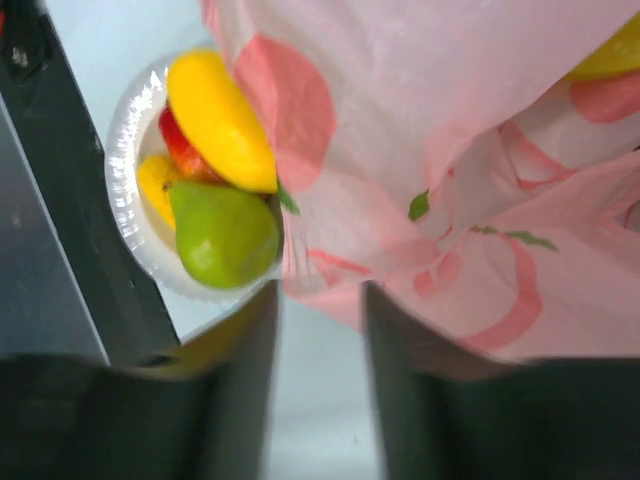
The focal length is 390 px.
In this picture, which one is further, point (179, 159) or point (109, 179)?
point (109, 179)

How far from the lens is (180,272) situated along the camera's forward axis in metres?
0.36

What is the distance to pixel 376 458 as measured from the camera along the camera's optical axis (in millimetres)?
355

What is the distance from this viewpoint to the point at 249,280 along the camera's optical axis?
0.27m

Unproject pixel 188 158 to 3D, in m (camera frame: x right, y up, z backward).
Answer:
(-0.102, 0.060, -0.307)

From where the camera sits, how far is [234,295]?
0.34m

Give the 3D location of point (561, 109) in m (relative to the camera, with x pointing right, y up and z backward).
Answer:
(0.151, 0.079, -0.246)

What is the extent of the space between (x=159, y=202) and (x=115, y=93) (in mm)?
153

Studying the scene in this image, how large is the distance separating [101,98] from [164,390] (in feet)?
1.47

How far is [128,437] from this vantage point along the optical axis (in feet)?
0.14

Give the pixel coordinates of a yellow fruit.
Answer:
(610,54)

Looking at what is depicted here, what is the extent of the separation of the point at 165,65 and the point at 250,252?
0.18 metres

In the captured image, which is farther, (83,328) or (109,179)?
(83,328)

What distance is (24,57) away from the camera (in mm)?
440

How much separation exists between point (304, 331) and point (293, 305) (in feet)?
0.09

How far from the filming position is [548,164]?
0.25 m

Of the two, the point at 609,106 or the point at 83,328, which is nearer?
the point at 609,106

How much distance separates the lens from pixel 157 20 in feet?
1.19
